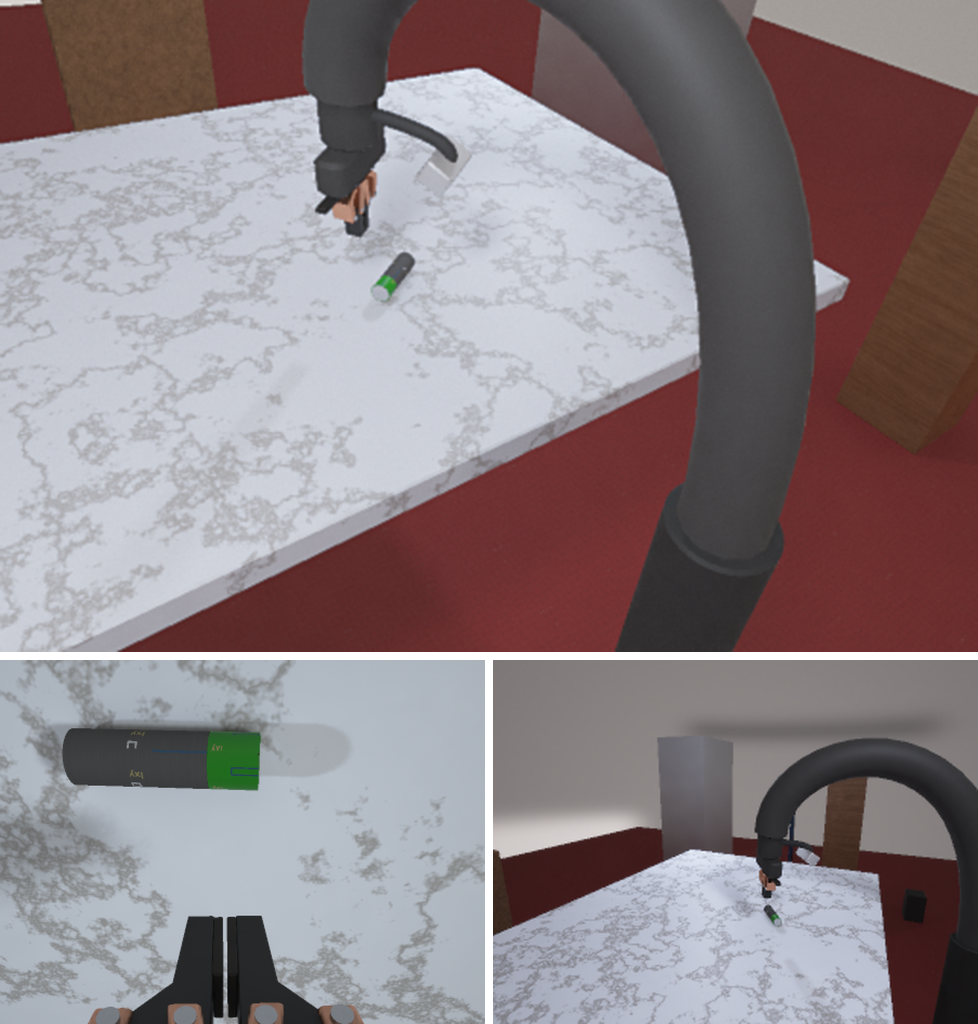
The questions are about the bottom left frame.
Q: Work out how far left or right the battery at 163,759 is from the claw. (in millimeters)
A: Estimate: 21 millimeters to the left.
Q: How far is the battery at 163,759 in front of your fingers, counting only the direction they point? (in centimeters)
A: Looks like 5.6 centimeters.
